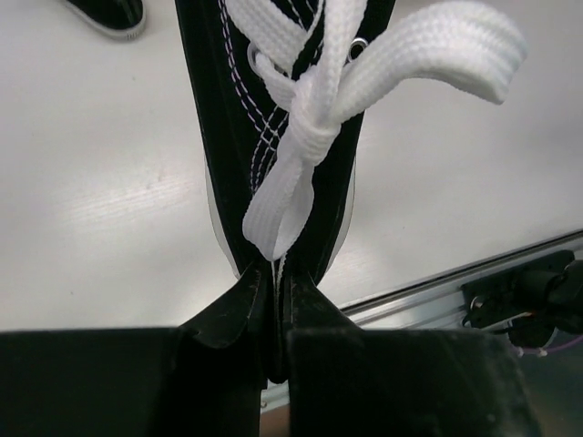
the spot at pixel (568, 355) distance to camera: 570 mm
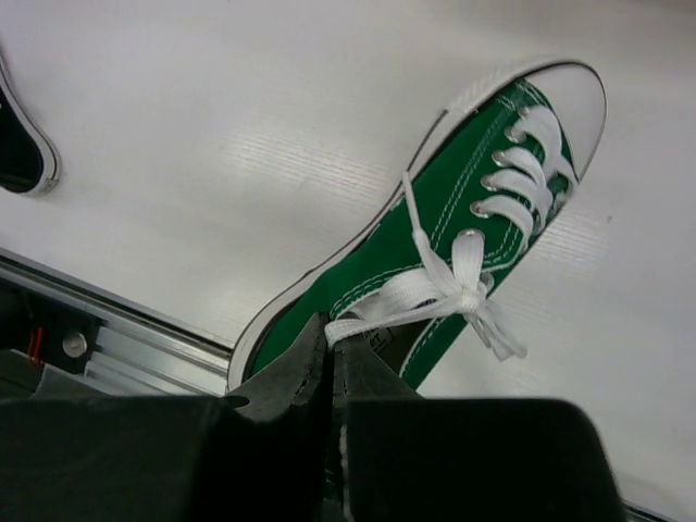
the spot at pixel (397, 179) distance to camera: 417 mm
